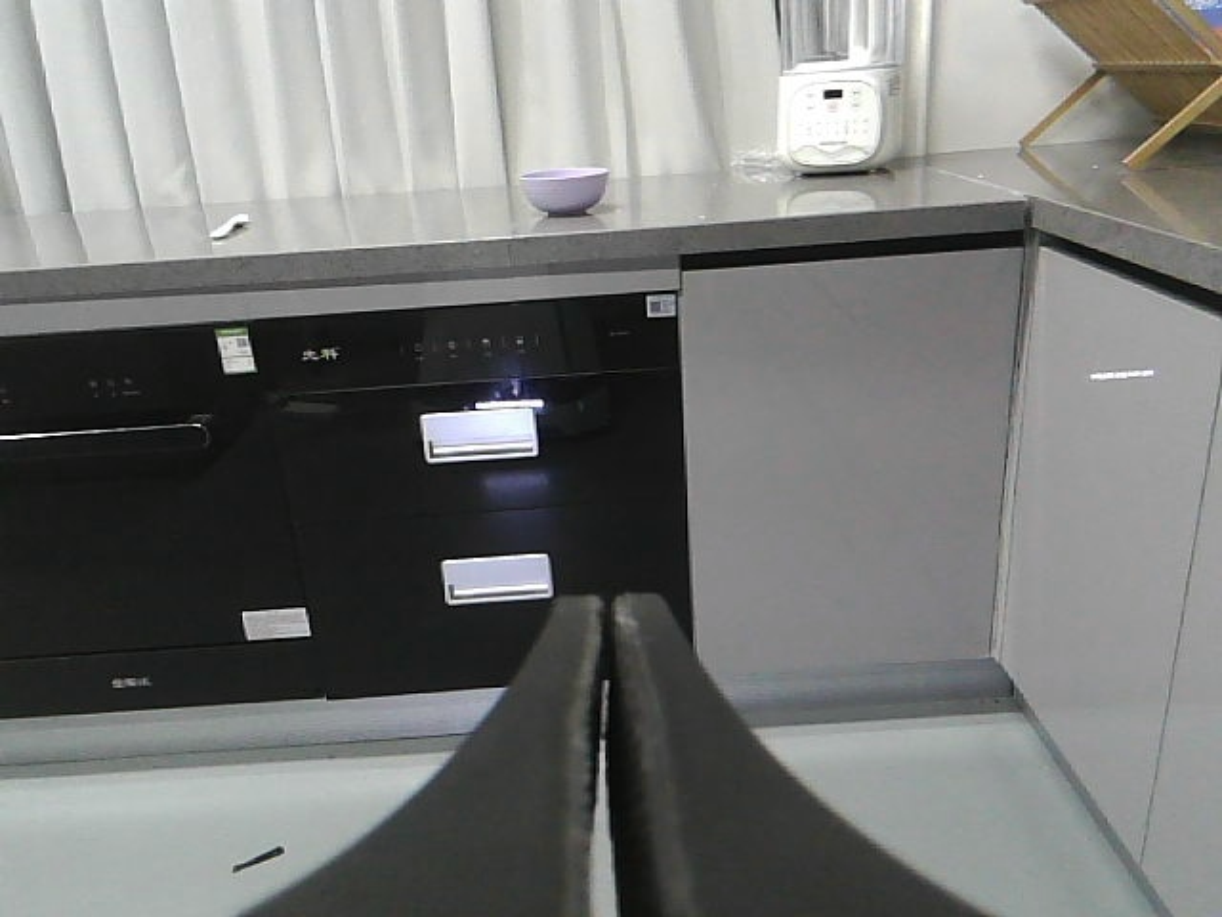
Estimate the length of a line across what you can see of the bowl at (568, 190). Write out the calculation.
Real size ≈ 11.3 cm
Opposite edges: (526, 193), (604, 189)
Size in pixels = √((604 − 526)² + (193 − 189)²) = 78 px
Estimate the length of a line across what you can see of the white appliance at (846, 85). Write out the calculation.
Real size ≈ 19.4 cm
Opposite edges: (779, 85), (902, 85)
Size in pixels = 902 − 779 = 123 px
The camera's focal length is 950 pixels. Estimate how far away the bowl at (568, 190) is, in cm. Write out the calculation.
Distance = focal length × real size / size in pixels = 950 × 11.3 / 78 = 137.6 cm
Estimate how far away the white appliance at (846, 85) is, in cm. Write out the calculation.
Distance = focal length × real size / size in pixels = 950 × 19.4 / 123 = 149.8 cm
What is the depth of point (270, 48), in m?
1.735
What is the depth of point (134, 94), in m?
1.747
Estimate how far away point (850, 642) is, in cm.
150.5
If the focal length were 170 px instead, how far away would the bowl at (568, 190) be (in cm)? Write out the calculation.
Distance = focal length × real size / size in pixels = 170 × 11.3 / 78 = 24.6 cm
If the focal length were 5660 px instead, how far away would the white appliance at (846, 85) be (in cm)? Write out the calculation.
Distance = focal length × real size / size in pixels = 5660 × 19.4 / 123 = 892.7 cm
